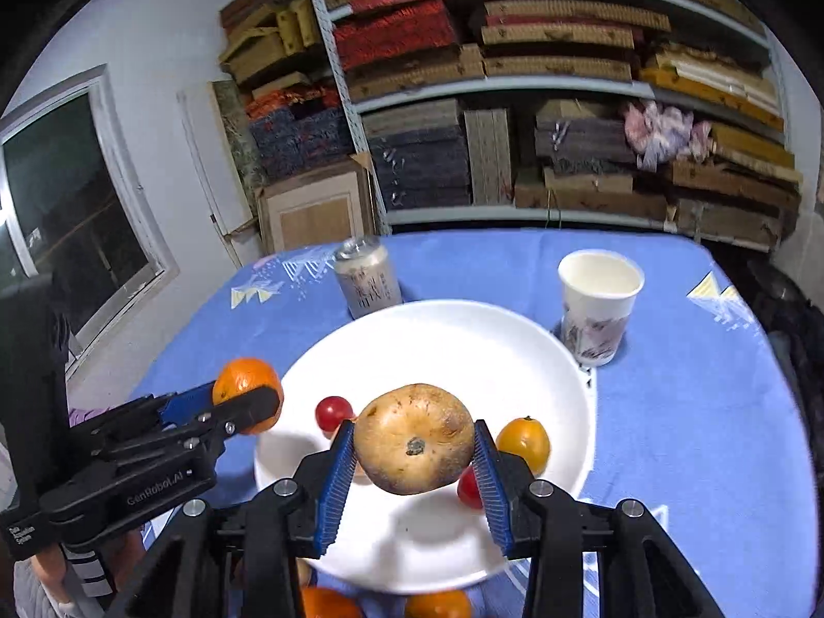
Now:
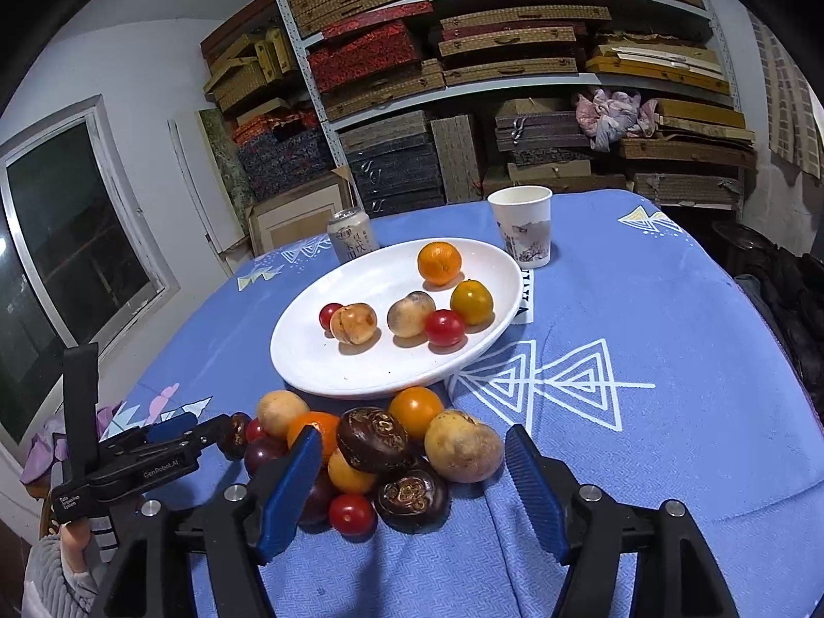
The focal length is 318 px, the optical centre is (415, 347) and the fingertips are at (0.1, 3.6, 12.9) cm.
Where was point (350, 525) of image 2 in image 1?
out of view
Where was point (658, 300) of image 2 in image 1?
[733, 438]
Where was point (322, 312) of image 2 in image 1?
[320, 407]
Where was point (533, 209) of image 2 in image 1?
[618, 305]
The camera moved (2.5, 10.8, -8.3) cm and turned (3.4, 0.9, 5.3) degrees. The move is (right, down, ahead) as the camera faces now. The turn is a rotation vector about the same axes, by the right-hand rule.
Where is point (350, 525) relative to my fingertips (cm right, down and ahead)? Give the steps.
In image 1: out of view, so can't triangulate
Estimated depth ≈ 15.7 cm
Right of the camera ≈ -3.7 cm
Down from the camera ≈ 10.1 cm
Offset = (right, down, depth) - fingertips = (-3.7, 10.1, 15.7) - (0.1, 3.6, 12.9) = (-3.8, 6.5, 2.8) cm
If I closed now, would that point be between the fingertips? no
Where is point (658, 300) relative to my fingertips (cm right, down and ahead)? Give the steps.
In image 1: (733, 438)
Lens distortion: too large to triangulate
Estimated depth ≈ 23.7 cm
Right of the camera ≈ 23.2 cm
Down from the camera ≈ -4.5 cm
Offset = (right, down, depth) - fingertips = (23.2, -4.5, 23.7) - (0.1, 3.6, 12.9) = (23.1, -8.1, 10.8) cm
If I closed now, would that point be between the fingertips? no
